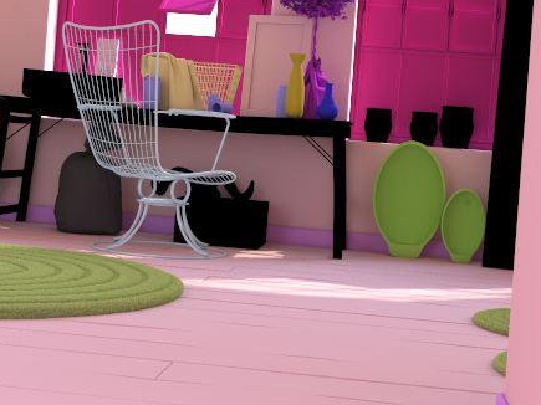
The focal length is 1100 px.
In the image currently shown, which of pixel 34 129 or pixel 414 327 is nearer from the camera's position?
pixel 414 327

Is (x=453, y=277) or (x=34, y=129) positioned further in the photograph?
(x=34, y=129)

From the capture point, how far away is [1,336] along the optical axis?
3.45m

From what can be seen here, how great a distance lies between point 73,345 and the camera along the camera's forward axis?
133 inches

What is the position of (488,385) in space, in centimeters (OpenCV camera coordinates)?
(64, 53, 326)

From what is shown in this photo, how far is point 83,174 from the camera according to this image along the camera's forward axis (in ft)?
22.2

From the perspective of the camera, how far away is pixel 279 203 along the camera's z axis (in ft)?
23.7

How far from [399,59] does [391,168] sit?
0.79 m

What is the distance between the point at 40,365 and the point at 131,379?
27 cm

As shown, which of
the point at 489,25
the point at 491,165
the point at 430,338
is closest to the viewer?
the point at 430,338

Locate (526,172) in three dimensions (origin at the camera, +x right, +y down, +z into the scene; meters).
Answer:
(0.58, -0.07, 2.50)

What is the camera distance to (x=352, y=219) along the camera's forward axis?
7.17 m

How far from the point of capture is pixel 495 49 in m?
7.22

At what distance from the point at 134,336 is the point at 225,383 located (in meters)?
0.66

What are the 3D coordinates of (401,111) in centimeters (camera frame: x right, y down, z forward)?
(87, -61, 732)

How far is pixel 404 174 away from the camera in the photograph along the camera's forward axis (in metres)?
7.07

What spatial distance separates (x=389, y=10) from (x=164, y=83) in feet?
5.30

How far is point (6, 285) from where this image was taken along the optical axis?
4.17 metres

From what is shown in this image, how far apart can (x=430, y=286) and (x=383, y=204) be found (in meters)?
1.53

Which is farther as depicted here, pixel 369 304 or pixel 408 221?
pixel 408 221

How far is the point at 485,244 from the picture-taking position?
6.72 metres

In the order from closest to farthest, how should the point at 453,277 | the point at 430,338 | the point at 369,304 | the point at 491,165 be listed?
the point at 430,338, the point at 369,304, the point at 453,277, the point at 491,165

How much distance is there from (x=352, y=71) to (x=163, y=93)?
4.28 feet
